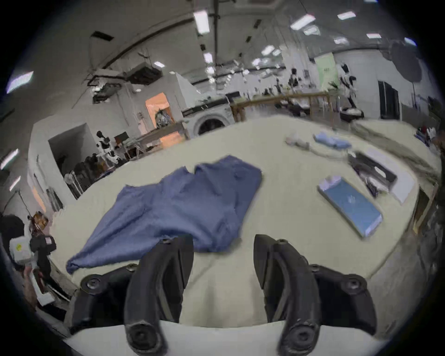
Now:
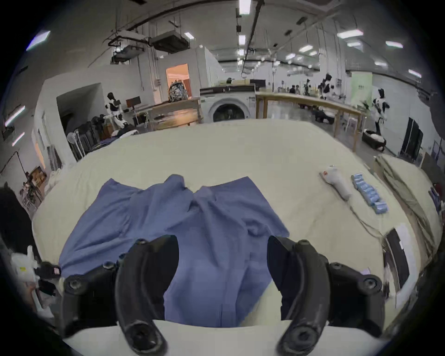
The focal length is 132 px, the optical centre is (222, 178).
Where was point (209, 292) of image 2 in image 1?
[215, 209]
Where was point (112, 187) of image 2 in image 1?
[128, 190]
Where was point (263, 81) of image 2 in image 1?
[237, 92]
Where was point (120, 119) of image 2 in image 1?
[113, 155]
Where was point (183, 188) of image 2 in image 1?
[186, 173]
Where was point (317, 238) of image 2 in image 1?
[286, 170]
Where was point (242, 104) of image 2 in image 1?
[221, 116]
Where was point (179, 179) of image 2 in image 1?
[182, 168]
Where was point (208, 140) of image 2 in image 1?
[198, 146]
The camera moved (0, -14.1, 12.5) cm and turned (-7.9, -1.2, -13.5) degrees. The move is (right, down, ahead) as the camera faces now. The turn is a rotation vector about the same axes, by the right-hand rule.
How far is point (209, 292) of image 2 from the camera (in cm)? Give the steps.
In image 1: (215, 209)
Lens distortion: too large to triangulate
Depth by eye ≈ 14.2 cm
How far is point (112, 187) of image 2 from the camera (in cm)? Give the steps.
In image 1: (128, 190)
Lens distortion: too large to triangulate
Depth by eye ≈ 37.5 cm
